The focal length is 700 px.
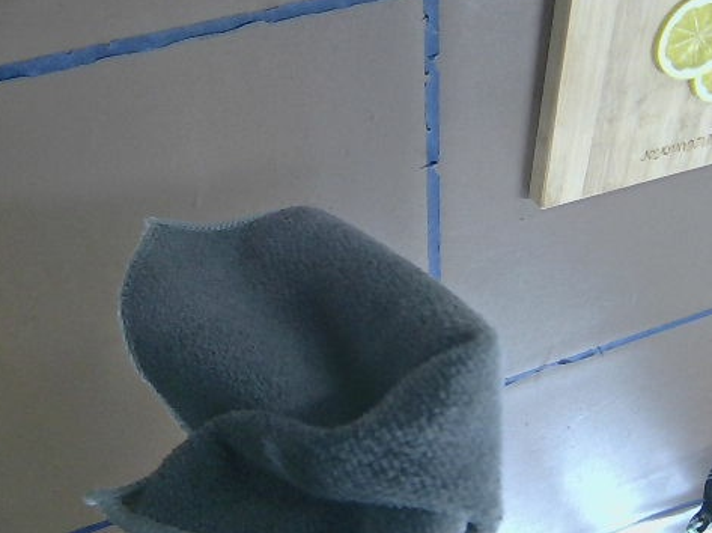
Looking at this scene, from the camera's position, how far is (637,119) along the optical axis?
0.509 m

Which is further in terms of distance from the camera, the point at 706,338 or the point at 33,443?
the point at 706,338

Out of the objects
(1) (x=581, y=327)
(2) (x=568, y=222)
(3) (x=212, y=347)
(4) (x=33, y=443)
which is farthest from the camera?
(1) (x=581, y=327)

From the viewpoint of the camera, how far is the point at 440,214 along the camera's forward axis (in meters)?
0.519

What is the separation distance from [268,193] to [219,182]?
34 millimetres

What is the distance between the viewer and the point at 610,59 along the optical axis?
1.533 ft

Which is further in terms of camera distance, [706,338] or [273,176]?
[706,338]

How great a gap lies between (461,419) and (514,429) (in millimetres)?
602

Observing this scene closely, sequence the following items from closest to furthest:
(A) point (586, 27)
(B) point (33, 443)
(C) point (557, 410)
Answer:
(A) point (586, 27), (B) point (33, 443), (C) point (557, 410)

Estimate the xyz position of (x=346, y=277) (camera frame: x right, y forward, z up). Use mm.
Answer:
(-3, 198, -3)

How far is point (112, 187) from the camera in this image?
0.413m

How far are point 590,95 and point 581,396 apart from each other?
36.9cm

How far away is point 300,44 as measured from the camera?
15.82 inches

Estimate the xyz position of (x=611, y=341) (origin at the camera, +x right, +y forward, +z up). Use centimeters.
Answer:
(24.9, 69.6, -7.3)

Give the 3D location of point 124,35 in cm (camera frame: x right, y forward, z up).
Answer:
(-12.3, 36.3, 12.2)

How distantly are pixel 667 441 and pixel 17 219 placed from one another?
782 mm

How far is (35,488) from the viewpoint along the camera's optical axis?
1.768ft

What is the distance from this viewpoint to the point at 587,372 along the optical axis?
716 mm

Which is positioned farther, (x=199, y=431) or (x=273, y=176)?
(x=273, y=176)

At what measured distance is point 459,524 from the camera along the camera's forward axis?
6.53 inches

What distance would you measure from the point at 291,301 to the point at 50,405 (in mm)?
359

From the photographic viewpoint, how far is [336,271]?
20.0 cm

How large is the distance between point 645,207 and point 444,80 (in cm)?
24.3
